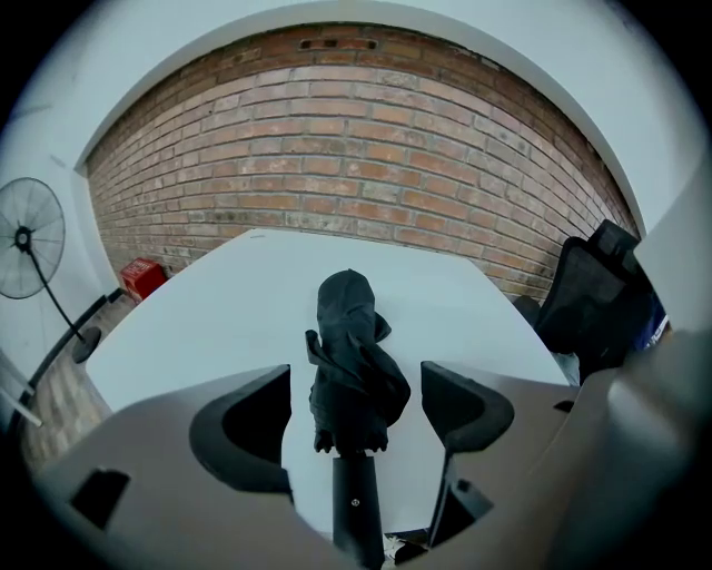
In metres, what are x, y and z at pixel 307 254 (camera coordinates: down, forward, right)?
(-0.074, 0.407, -0.127)

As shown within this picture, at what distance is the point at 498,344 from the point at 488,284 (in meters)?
0.244

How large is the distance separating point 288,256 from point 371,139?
1.281 ft

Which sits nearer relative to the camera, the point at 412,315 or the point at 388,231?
the point at 412,315

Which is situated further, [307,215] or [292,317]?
[307,215]

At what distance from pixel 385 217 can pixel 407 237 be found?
3.89 inches

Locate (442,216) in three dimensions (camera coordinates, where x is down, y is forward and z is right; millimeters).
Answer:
(-214, 482, 266)

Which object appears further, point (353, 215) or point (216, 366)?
point (353, 215)

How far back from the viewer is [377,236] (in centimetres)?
53.0

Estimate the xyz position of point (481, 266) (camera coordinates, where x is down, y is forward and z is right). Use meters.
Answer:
(-0.067, 0.565, 0.474)

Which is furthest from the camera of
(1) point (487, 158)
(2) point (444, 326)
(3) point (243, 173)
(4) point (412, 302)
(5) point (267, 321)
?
(3) point (243, 173)

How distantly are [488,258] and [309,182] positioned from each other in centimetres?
68.3

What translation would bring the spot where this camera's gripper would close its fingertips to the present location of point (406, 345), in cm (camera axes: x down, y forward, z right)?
(3.2, 11.1, 5.9)

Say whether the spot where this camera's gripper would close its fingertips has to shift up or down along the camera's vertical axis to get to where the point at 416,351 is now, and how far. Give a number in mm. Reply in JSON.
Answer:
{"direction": "down", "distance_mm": 39}

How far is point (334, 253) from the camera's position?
42.9 centimetres

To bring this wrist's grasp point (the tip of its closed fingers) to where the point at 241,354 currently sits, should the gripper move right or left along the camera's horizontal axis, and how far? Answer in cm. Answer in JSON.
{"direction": "left", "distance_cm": 15.2}

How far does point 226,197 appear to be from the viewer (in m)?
0.465

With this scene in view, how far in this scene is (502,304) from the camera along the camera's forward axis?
1.086 ft

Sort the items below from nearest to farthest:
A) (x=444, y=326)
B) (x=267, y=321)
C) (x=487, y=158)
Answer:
(x=267, y=321), (x=444, y=326), (x=487, y=158)

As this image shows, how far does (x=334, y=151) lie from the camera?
402mm

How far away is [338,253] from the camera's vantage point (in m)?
0.432

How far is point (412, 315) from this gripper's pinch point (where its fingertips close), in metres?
0.182

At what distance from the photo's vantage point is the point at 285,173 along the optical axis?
0.432m

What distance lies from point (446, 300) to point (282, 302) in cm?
31.1

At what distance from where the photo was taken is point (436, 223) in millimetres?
495

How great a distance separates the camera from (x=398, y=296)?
311mm

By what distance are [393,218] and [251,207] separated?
18.60 inches
